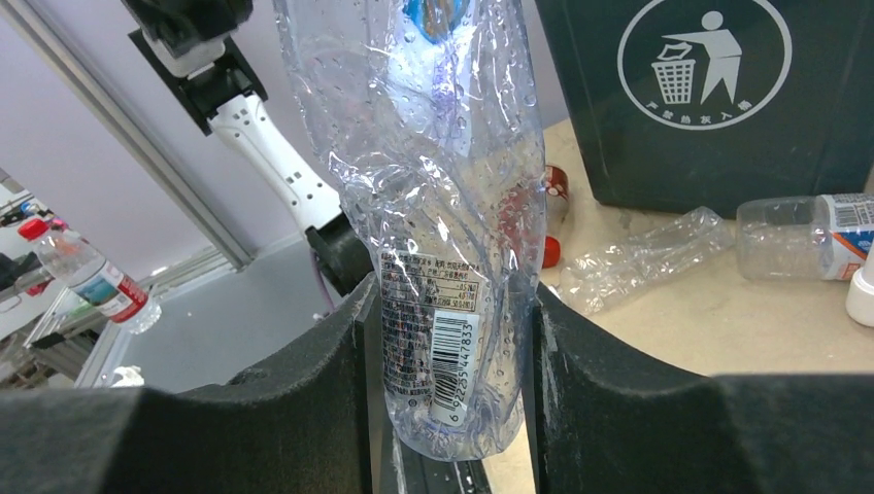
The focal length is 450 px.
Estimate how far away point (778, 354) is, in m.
0.376
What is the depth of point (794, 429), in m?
0.032
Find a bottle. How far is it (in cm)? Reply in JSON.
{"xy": [77, 265], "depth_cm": 70.1}
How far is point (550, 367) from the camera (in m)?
0.090
